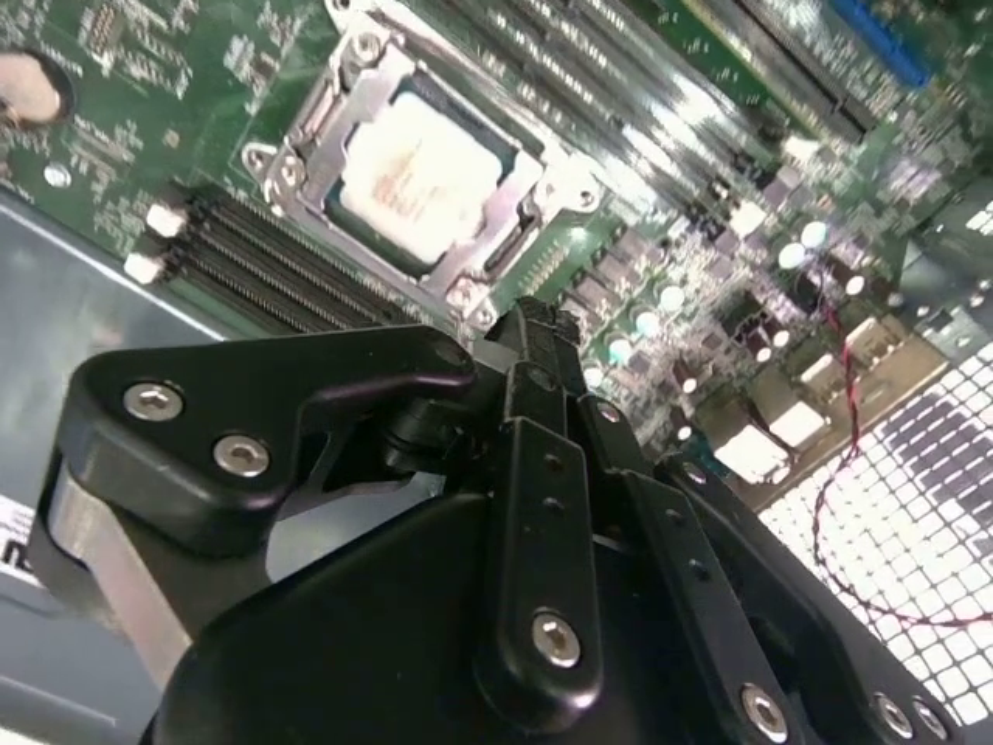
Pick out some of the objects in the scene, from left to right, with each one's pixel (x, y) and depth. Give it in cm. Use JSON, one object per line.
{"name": "green motherboard", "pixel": [743, 155], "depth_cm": 19.2}
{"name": "red wire", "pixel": [821, 502], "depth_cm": 20.0}

